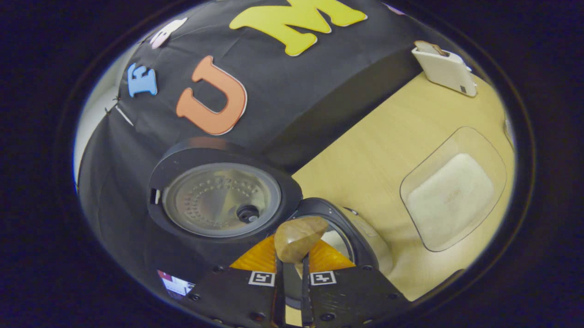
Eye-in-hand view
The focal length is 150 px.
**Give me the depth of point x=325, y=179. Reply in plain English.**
Judging by eye, point x=325, y=179 is 52.9 centimetres from the camera.

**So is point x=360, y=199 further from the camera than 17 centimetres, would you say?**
yes

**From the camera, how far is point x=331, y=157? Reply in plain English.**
Point x=331, y=157 is at a depth of 56.1 centimetres.

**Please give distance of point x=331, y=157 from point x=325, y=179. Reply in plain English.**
Taking depth into account, point x=331, y=157 and point x=325, y=179 are 10.1 centimetres apart.

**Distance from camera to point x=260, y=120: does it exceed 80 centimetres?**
no

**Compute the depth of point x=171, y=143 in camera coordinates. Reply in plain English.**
The scene depth at point x=171, y=143 is 59.7 centimetres.

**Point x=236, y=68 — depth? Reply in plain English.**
Seen from the camera, point x=236, y=68 lies at a depth of 39.5 centimetres.

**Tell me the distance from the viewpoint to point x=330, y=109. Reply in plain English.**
Point x=330, y=109 lies at roughly 52.0 centimetres from the camera.

